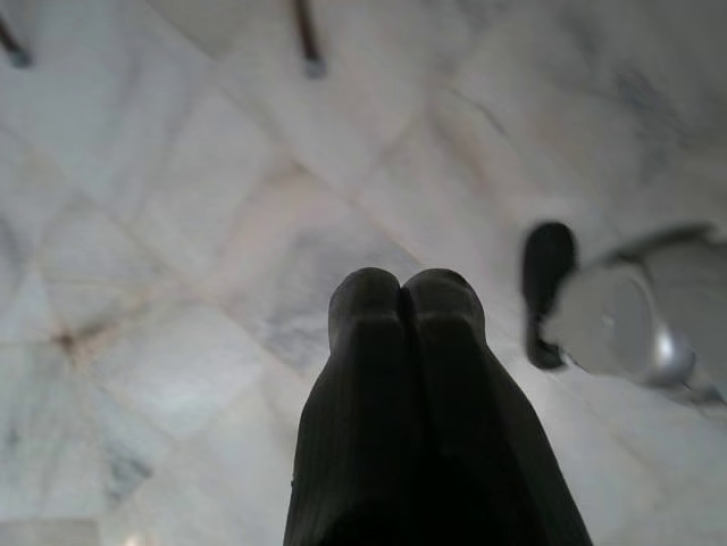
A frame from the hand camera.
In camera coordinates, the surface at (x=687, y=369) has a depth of 0.264 m.
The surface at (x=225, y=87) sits 0.642 m from the camera.
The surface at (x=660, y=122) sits 0.565 m from the camera.
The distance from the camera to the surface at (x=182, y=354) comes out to 0.699 m.
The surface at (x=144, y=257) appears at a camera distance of 0.689 m.
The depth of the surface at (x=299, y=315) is 0.664 m.
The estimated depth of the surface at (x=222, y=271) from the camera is 0.673 m.
